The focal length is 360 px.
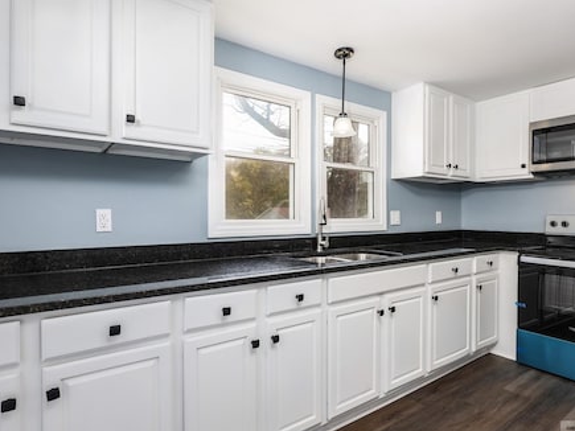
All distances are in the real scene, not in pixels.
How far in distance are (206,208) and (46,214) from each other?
83 cm

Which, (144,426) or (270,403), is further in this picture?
(270,403)

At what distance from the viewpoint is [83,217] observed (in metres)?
1.76

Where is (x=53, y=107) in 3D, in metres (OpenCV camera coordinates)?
(-0.96, -0.44, 1.42)

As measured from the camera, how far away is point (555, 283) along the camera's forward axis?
9.03 ft

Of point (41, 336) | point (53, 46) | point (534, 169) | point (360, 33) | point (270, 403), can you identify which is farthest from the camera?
point (534, 169)

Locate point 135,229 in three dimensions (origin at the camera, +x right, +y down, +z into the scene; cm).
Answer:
(-83, 8, 192)

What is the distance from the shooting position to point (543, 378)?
2.73 meters

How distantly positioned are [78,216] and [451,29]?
2355 mm

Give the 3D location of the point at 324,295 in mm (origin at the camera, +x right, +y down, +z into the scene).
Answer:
(191, 426, 1909)

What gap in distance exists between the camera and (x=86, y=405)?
122cm

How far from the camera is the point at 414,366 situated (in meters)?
2.41

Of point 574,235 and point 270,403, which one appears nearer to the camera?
point 270,403

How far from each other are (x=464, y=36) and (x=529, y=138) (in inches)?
55.5

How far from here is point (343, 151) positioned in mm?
3038

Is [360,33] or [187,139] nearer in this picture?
[187,139]

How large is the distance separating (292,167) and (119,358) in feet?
5.80

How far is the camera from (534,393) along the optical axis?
2517mm

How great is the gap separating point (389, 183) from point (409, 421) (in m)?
1.90

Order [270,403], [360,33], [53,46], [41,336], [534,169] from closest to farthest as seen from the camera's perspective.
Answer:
[41,336]
[53,46]
[270,403]
[360,33]
[534,169]

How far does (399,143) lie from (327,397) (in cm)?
223

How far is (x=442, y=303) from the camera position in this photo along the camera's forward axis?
2.61 m

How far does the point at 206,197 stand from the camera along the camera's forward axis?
2181 millimetres
